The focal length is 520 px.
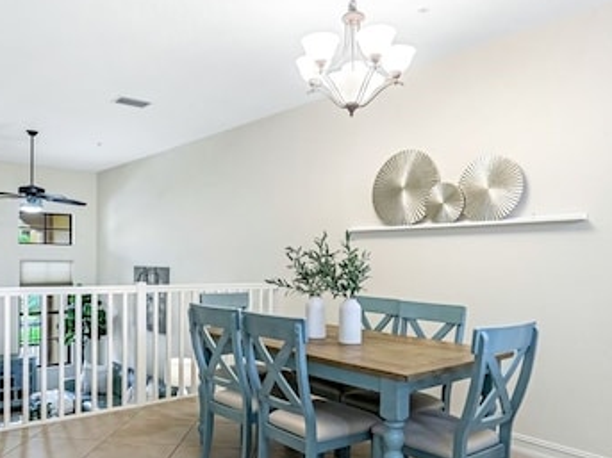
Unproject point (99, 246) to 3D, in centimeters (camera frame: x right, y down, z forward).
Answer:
(-351, 31, 852)

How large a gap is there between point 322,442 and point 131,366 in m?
5.95

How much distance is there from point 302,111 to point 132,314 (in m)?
4.06

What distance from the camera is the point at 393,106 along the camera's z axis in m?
4.31

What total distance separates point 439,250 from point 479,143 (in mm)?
793

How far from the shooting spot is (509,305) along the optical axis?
3.57 metres

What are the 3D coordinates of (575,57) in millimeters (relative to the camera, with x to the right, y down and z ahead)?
(1608, -1017, 3397)

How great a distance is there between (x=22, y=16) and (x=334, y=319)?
330cm

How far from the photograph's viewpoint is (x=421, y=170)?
4.04 meters

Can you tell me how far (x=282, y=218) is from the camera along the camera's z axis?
5242 millimetres

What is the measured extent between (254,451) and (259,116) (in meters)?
3.43

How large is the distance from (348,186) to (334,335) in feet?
5.67

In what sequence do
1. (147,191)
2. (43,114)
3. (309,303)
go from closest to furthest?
(309,303) → (43,114) → (147,191)

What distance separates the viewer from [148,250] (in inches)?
287

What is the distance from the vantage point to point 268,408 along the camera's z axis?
2544 mm

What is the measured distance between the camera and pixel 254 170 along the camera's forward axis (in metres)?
5.60

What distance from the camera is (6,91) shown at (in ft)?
14.9

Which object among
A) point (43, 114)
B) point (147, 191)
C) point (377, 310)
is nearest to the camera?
point (377, 310)

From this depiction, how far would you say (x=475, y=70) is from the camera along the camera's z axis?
12.6ft

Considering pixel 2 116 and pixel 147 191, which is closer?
pixel 2 116

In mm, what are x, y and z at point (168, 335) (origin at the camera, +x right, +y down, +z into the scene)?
(-1121, 873, 4082)

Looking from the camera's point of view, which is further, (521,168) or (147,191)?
(147,191)

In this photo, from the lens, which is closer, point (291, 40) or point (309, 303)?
point (309, 303)
